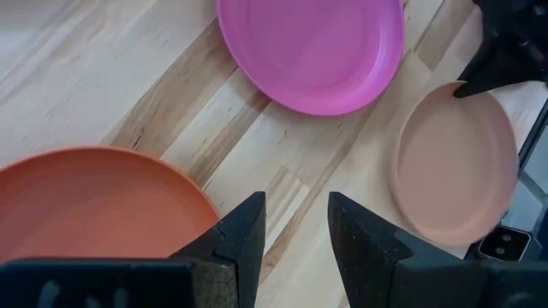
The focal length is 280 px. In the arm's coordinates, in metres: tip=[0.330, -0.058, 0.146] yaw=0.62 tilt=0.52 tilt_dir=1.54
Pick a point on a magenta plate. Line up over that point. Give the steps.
Magenta plate: pixel (312, 51)
Going straight down, the gripper lands at: (231, 186)
Offset right in the picture: about 0.080 m
Offset up in the picture: about 0.137 m
Picture right, in the arm's axes = (cos(yaw), sin(yaw)) = (cos(0.62), sin(0.62)) = (0.814, 0.581)
Picture up, in the arm's axes = (-sin(yaw), cos(yaw)) = (-0.581, 0.814)
Move = offset right * picture right + offset up * picture up = 0.080 * (0.814, 0.581) + 0.137 * (-0.581, 0.814) = (-0.014, 0.158) m
New position = tip + move = (0.330, -0.058) + (-0.014, 0.158) = (0.316, 0.100) m
Length of the move = sqrt((-0.014)^2 + 0.158^2) = 0.159 m
Lined up to begin with (within 0.02 m)? 0.159 >= 0.02, so no
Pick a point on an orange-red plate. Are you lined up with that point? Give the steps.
Orange-red plate: pixel (94, 201)
Going straight down, the gripper lands at: (231, 186)
Offset right in the picture: about -0.112 m
Offset up in the picture: about -0.010 m
Picture right, in the arm's axes = (cos(yaw), sin(yaw)) = (cos(0.62), sin(0.62)) = (0.814, 0.581)
Picture up, in the arm's axes = (-sin(yaw), cos(yaw)) = (-0.581, 0.814)
Move = offset right * picture right + offset up * picture up = -0.112 * (0.814, 0.581) + (-0.010) * (-0.581, 0.814) = (-0.085, -0.073) m
New position = tip + move = (0.330, -0.058) + (-0.085, -0.073) = (0.245, -0.131) m
Length of the move = sqrt((-0.085)^2 + (-0.073)^2) = 0.112 m
Lined up (within 0.02 m)? 0.112 >= 0.02, so no
